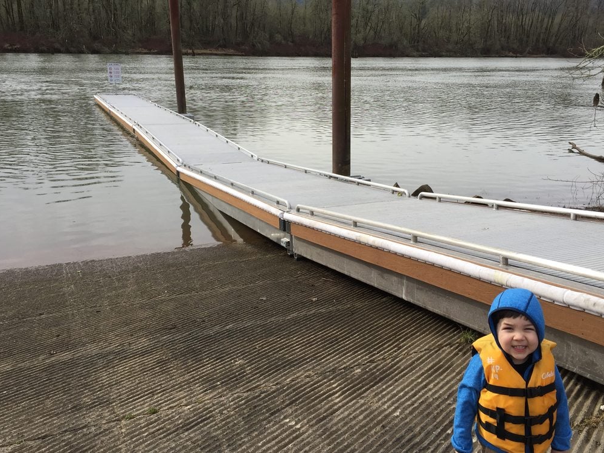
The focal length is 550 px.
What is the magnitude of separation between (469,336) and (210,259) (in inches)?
137

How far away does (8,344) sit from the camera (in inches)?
169

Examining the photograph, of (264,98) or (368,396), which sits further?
(264,98)

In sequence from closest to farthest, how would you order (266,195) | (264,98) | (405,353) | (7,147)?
(405,353) < (266,195) < (7,147) < (264,98)

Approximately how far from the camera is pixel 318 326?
14.8 ft

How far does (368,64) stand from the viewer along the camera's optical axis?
67114 millimetres

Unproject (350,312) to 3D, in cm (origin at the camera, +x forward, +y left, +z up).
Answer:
(475, -41, -74)

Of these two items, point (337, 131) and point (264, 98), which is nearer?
point (337, 131)

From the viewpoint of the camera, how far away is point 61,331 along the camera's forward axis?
451 cm

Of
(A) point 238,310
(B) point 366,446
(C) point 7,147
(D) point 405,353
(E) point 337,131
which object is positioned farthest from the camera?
(C) point 7,147

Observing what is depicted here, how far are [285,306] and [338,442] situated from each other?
196 centimetres

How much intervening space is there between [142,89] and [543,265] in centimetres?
3190

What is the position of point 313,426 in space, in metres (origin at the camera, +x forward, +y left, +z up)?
(3.21, -0.07, -1.16)

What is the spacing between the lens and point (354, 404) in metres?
3.40

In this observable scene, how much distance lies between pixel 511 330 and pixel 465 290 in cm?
195

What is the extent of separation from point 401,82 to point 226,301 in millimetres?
36920

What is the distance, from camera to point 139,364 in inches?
156

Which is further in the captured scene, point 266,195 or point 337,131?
point 337,131

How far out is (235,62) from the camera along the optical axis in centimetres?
6745

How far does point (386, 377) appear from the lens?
3690 millimetres

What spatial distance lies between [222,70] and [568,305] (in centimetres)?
4981

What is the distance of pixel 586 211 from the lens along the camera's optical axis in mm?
4988

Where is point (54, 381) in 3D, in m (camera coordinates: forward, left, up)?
(3.73, 1.66, -1.04)
